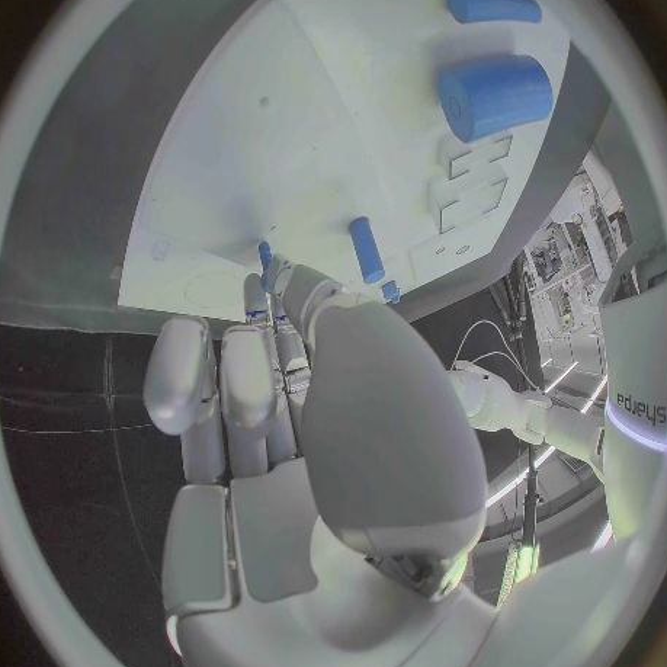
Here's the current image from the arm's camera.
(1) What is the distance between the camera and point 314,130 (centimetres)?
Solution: Estimated at 8.4 cm.
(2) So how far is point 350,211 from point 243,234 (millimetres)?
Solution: It comes to 87 mm.
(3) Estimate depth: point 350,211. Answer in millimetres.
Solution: The depth is 147 mm.
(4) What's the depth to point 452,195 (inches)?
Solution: I'd say 5.0 in.
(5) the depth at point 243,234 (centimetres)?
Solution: That's 13.6 cm.
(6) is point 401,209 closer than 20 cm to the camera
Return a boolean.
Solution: true
